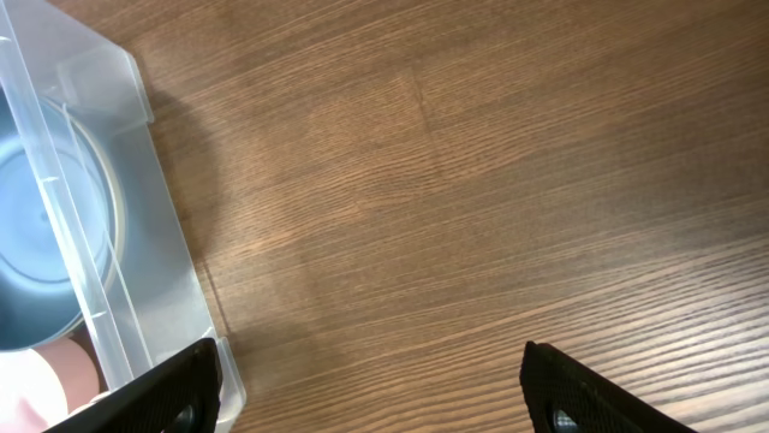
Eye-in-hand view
Q: Splitting the photo down the middle, which half would be safe to throw away if the part of the container near (70, 79) is needed, right or left? Answer in JSON.
A: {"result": "right"}
Q: If the light blue bowl near (41, 314) were pushed to the left in the image, would it end up nearer the photo's centre? Answer in JSON.
A: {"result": "no"}
